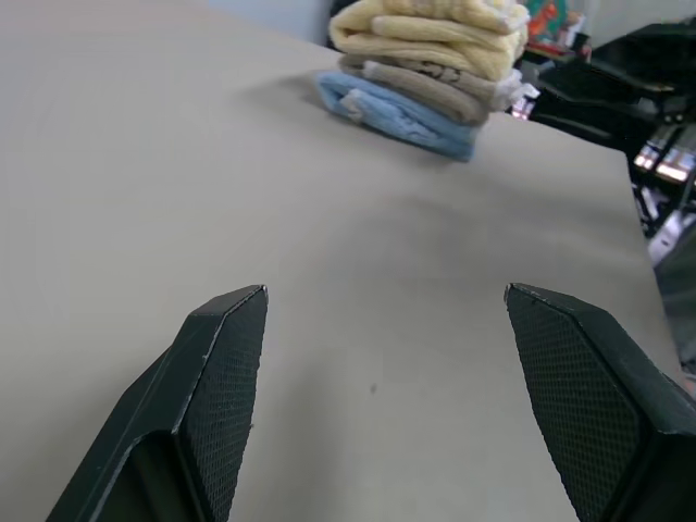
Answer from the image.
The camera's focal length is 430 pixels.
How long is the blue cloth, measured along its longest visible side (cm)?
That's around 16 cm.

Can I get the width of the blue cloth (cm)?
Approximately 4 cm.

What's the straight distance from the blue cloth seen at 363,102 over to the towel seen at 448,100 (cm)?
roughly 8 cm

